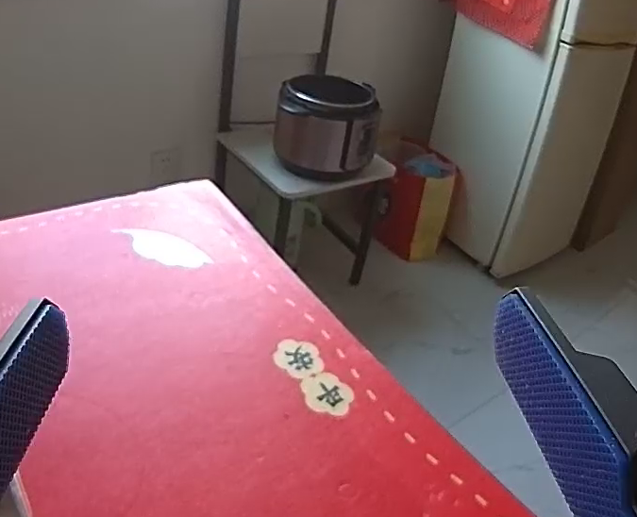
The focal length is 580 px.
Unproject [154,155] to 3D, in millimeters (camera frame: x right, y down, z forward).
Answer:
(-469, -289, 1605)

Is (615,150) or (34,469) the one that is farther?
(615,150)

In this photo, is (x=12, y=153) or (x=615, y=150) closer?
(x=12, y=153)

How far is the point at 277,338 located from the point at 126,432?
0.20 metres

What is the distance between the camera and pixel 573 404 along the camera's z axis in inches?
3.64

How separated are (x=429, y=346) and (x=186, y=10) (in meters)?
1.16

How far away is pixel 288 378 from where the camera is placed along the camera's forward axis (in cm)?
59.3

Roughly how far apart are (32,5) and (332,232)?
3.823 feet

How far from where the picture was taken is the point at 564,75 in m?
1.53

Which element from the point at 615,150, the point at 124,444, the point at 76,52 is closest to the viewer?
the point at 124,444

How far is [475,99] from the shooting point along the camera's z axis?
5.949 feet

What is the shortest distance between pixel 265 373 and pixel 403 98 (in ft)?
5.43

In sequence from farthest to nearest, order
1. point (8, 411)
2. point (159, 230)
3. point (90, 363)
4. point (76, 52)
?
point (76, 52), point (159, 230), point (90, 363), point (8, 411)

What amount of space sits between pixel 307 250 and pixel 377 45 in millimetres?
727

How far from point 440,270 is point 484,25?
0.83 metres

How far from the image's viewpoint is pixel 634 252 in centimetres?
225.4

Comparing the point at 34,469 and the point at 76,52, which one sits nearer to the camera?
the point at 34,469

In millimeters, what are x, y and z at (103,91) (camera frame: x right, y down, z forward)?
(-558, -421, 1395)

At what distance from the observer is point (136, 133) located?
1526 mm

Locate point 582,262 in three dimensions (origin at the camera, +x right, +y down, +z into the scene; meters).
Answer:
(1.047, 0.051, 2.159)

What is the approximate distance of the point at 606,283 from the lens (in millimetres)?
2065

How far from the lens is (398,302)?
1.83 metres

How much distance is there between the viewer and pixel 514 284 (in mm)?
1985
